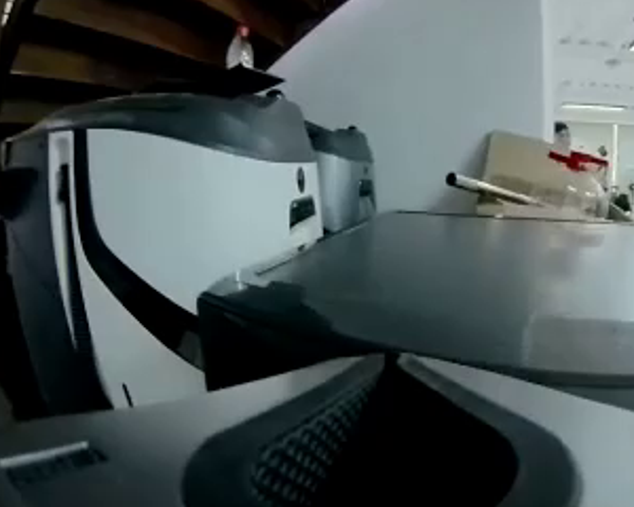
From the camera's viewpoint, the farther of the spot at x=601, y=68 and the spot at x=529, y=15 is the spot at x=601, y=68.
Of the spot at x=489, y=64 and the spot at x=590, y=81, the more distant from the viewpoint is the spot at x=590, y=81.
The range from the camera to the spot at x=182, y=176 is 0.447m.
The distance from the camera to the spot at x=520, y=17 is 1.062m.
The vector from the spot at x=182, y=176 to the spot at x=520, y=17 has a length of 1.646m.
Measured in 3D, the distance from the spot at x=529, y=15 to the spot at x=480, y=89 is 0.471m.
Looking through the camera, the spot at x=480, y=89 is about 1.251m away.
